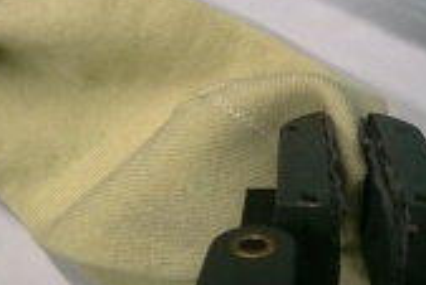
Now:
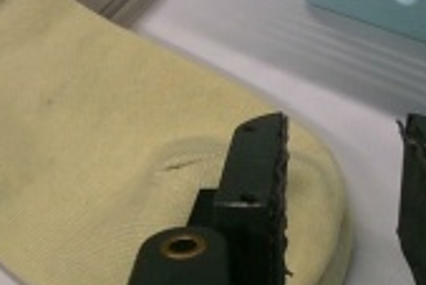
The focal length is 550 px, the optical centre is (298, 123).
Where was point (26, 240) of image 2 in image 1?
[83, 193]
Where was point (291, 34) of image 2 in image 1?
out of view
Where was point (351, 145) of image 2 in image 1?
out of view
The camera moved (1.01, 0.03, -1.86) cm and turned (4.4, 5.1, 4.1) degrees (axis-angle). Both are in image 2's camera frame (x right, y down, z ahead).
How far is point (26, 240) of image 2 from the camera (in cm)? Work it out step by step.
Match in image 1: (83, 193)
Lens distortion: small
With the camera's turn undone = (83, 193) rotated by (-4.4, -5.1, -4.1) degrees = (28, 258)
Parallax in y = 258 - 240 = 18 px
Pixels from centre = 258 - 123 = 135 px
Depth = (focal length * move down - pixels from centre * move ahead) / parallax = (550 * 0.03 - 135 * (-1.86)) / 18 = (16.5 - (-251.1)) / 18 = 267.6 / 18 = 14.9 cm
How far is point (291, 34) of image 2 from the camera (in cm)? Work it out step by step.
Match in image 1: out of view, so can't triangulate
Estimated depth ~ 18.5 cm
